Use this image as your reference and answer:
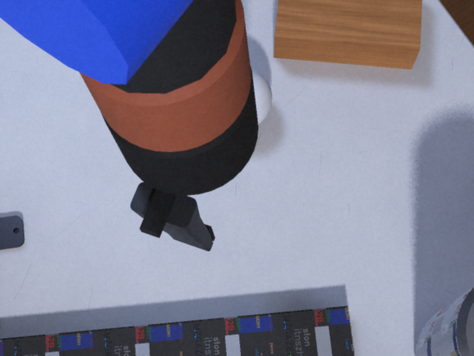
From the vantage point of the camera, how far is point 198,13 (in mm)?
240

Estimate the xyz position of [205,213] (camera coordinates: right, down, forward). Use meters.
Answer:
(-0.021, 0.024, 0.573)

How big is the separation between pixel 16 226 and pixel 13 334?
2.76 inches

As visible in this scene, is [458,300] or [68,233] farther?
[68,233]

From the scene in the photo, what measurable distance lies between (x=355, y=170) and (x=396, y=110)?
5.2cm

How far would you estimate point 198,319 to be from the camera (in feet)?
1.814

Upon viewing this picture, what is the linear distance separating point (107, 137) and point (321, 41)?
159mm

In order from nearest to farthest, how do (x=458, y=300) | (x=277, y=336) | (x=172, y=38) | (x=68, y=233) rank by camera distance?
(x=172, y=38), (x=458, y=300), (x=277, y=336), (x=68, y=233)

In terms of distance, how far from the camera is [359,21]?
0.577m

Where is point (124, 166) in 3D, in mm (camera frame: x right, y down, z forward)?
(-76, -8, 584)

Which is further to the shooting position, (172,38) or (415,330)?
(415,330)

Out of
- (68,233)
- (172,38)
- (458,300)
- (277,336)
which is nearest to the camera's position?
(172,38)

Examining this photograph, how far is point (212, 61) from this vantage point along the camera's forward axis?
10.65 inches

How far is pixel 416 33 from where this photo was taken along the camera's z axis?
22.60 inches

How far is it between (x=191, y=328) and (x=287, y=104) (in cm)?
16.8

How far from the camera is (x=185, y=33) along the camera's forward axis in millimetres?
243

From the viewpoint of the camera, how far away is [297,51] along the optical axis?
0.593 metres

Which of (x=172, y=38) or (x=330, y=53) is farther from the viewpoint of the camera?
(x=330, y=53)

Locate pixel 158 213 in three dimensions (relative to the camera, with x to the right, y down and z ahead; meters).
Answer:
(-0.033, 0.015, 0.359)

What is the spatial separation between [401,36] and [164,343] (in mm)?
253

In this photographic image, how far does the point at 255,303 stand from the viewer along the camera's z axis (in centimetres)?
55.5

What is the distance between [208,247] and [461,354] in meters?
0.137

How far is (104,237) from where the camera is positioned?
0.570 meters
